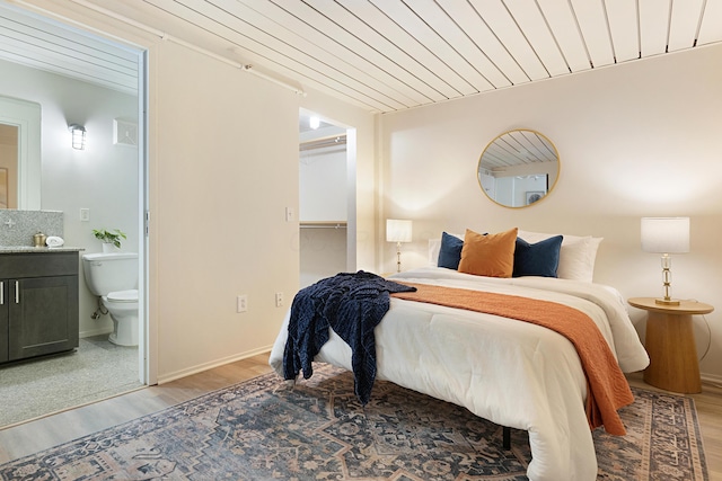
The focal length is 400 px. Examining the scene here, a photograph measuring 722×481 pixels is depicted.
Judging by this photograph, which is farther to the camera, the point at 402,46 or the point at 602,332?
the point at 402,46

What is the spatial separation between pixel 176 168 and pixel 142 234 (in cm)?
49

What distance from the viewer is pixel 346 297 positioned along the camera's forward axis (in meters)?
2.18

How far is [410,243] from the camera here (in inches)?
168

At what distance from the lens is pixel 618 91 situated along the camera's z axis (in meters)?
3.07

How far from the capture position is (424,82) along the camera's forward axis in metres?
3.52

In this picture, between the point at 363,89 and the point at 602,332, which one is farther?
the point at 363,89

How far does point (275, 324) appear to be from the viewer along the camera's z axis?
3.41 m

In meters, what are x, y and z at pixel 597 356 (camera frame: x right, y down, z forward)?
(1.06, 0.52, 1.78)

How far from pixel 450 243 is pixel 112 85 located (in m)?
3.44

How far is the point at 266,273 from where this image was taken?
10.8ft

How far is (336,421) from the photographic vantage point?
6.76 ft

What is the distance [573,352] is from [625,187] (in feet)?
6.66

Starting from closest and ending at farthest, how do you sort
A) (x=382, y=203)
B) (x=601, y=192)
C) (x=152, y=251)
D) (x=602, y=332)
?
(x=602, y=332), (x=152, y=251), (x=601, y=192), (x=382, y=203)

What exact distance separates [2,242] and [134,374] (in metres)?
1.61

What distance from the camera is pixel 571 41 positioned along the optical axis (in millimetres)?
2713

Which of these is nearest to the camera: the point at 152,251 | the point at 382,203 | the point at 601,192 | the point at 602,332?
the point at 602,332

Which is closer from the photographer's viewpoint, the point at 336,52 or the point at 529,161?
the point at 336,52

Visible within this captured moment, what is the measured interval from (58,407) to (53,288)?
4.02ft

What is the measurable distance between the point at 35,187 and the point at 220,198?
1755mm

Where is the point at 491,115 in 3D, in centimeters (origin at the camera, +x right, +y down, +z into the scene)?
(122, -117, 372)

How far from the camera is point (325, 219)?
5.17 m

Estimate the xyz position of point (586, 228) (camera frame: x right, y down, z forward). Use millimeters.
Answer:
(1839, -101, 3242)
